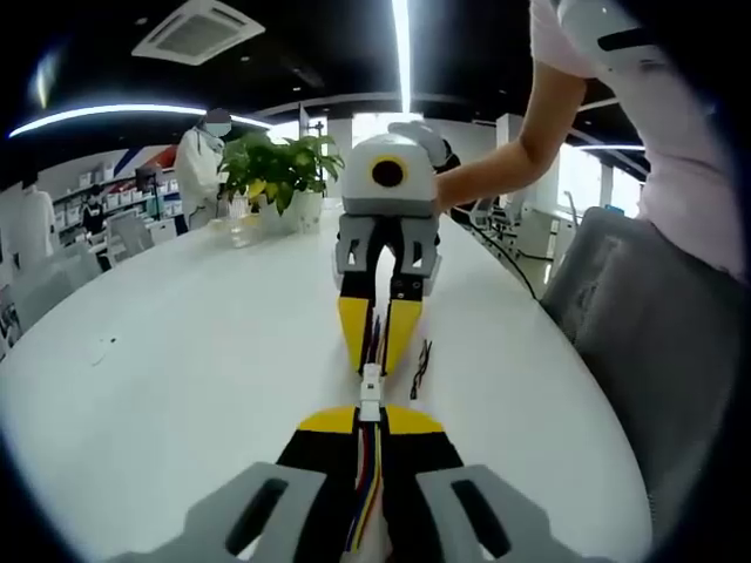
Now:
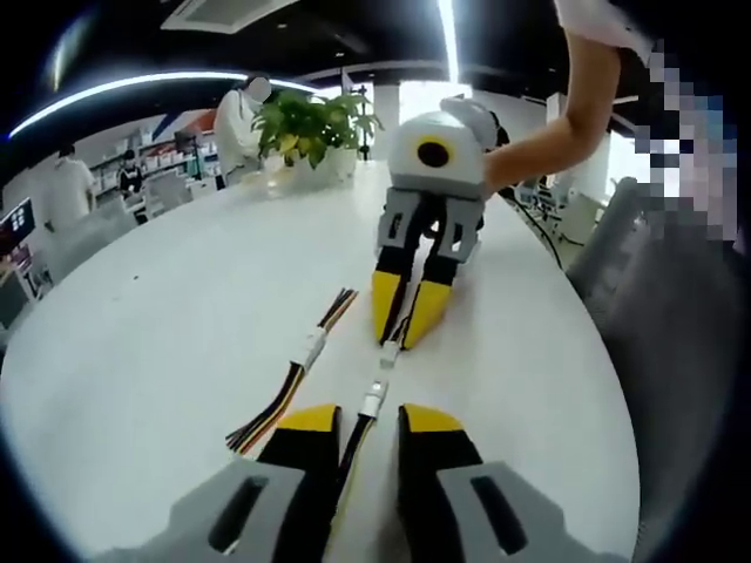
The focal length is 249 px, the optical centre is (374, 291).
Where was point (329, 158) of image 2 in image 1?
[295, 203]
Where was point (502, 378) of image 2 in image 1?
[507, 413]
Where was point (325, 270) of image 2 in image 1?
[319, 331]
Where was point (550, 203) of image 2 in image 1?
[505, 222]
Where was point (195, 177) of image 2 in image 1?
[154, 218]
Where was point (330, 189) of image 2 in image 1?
[296, 235]
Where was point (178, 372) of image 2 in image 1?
[196, 455]
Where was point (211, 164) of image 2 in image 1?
[170, 204]
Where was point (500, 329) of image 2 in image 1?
[495, 369]
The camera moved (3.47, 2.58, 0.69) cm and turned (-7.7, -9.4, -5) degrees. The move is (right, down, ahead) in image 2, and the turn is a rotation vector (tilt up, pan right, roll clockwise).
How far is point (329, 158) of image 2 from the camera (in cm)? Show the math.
In image 1: (295, 203)
Lens distortion: too large to triangulate
Depth by eye ≈ 61.3 cm
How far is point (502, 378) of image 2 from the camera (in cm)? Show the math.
In image 1: (507, 413)
Lens distortion: too large to triangulate
Depth by eye ≈ 14.1 cm
